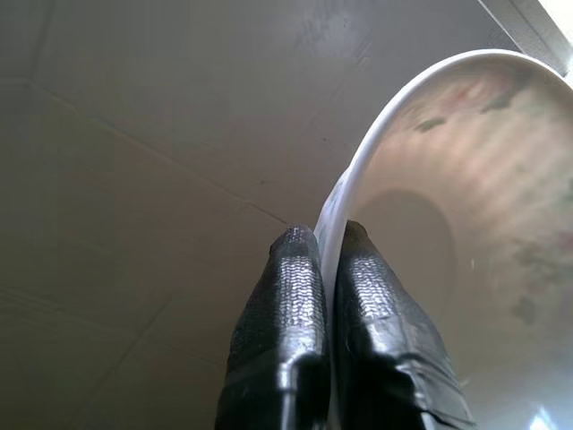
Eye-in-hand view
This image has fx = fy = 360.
i need the depth for the point at x=458, y=71 Roughly 3.7 in.
i need the depth for the point at x=111, y=198 Roughly 13.7 in.
i need the depth for the point at x=502, y=335 Roughly 6.3 in.
i need the depth for the point at x=492, y=79 Roughly 4.1 in.
